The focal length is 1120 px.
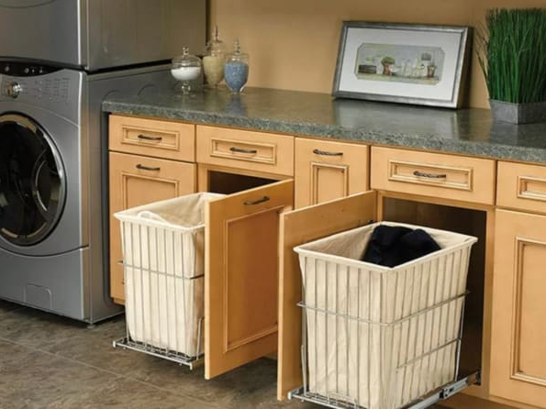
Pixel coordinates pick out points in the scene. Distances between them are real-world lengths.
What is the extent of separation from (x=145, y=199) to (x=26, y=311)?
711mm

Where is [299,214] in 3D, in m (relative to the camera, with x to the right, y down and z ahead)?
(0.07, 0.03, 3.11)

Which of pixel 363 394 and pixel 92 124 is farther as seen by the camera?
pixel 92 124

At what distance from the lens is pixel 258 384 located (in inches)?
140

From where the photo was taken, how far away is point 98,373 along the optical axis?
363cm

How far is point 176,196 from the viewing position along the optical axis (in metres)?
3.85

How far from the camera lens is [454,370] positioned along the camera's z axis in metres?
3.26

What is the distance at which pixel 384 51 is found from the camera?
3.90 m

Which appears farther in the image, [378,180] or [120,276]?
[120,276]

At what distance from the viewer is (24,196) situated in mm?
4130

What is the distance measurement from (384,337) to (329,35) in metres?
1.48

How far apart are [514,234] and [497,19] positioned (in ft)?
2.37

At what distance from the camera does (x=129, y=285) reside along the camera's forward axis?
3.51m

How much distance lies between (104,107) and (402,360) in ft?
4.91

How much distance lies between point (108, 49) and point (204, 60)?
434mm

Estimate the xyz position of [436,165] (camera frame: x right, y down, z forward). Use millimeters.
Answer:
(464, -111, 3208)

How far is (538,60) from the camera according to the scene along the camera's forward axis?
3.39 metres

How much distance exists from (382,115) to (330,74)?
0.51 metres

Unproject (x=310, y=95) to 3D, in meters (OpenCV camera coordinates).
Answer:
(0.14, -0.39, 4.08)

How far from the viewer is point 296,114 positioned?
3.64 meters
